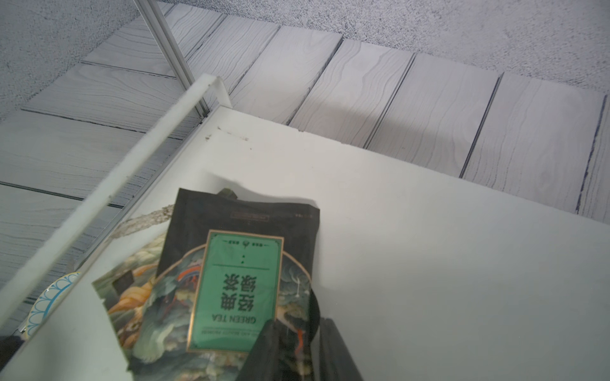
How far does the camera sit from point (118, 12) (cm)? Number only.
43.6

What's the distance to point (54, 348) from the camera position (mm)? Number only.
98

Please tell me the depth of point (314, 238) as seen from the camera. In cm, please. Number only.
11.0

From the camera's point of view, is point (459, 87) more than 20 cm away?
yep

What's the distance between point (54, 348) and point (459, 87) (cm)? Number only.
50.0

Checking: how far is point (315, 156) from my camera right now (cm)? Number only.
14.1

